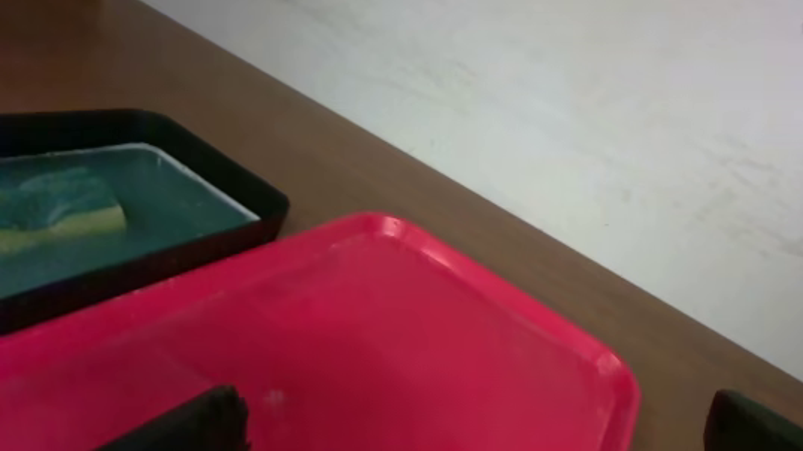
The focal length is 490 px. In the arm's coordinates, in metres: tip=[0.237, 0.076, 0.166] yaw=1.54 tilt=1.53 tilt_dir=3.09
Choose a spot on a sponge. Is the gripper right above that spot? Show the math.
Sponge: pixel (60, 205)
Spot straight below the gripper: below the image
Error right in the image ≈ -0.235 m
Error up in the image ≈ 0.220 m
Image right, in the arm's axes = (cos(yaw), sin(yaw)) = (cos(1.54), sin(1.54)) = (0.031, 1.000)
Image up, in the arm's axes = (-sin(yaw), cos(yaw)) = (-1.000, 0.031)
Move = error right × image right + error up × image up = -0.235 × (0.031, 1.000) + 0.220 × (-1.000, 0.031) = (-0.227, -0.228) m
Target = tip + move = (0.237, 0.076) + (-0.227, -0.228) = (0.010, -0.152) m
Length of the move = √((-0.227)² + (-0.228)²) = 0.322 m
Lined up (within 0.02 m)? 0.322 ≥ 0.02, so no
